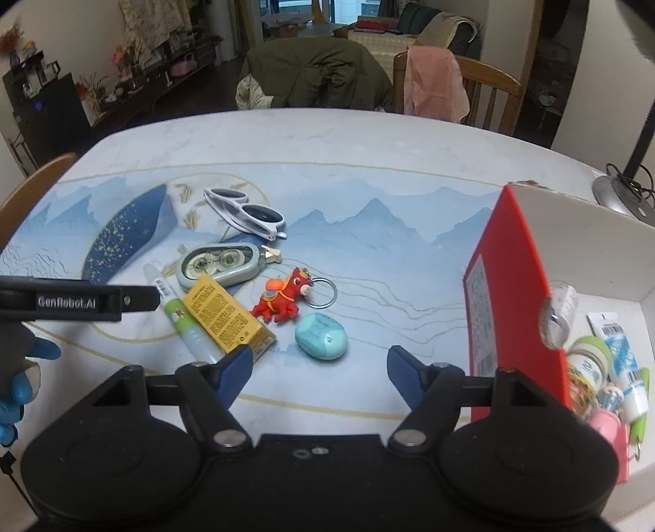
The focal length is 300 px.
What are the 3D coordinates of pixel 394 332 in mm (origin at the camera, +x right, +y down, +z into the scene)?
(59, 42, 239)

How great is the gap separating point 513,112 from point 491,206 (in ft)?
2.676

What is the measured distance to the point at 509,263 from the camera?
16.9 cm

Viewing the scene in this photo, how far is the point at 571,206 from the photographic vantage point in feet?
0.572

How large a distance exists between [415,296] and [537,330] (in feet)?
0.440

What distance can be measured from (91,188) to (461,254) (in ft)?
1.896

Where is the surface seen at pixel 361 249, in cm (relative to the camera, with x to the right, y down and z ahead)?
(3.8, -2.9, 29.2)

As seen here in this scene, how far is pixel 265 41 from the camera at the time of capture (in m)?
3.711

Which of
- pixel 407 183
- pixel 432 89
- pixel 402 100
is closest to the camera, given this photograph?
pixel 407 183

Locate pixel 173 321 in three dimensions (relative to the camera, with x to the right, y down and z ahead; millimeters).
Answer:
(-124, 35, 234)

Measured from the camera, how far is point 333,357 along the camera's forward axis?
0.712ft

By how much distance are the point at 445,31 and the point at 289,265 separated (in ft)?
6.750

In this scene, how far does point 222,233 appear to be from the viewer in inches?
12.36

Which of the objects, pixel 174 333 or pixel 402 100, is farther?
pixel 402 100

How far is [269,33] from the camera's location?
3.722 meters

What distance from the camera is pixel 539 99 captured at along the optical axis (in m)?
2.103

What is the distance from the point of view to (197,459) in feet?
0.154

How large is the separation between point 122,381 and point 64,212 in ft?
1.693

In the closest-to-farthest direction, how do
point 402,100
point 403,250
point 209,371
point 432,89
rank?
1. point 209,371
2. point 403,250
3. point 432,89
4. point 402,100

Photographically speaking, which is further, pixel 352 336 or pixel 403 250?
pixel 403 250

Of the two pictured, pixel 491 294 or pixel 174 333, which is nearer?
pixel 491 294

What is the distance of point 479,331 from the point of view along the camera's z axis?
0.693ft

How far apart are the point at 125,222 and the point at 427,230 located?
375 mm
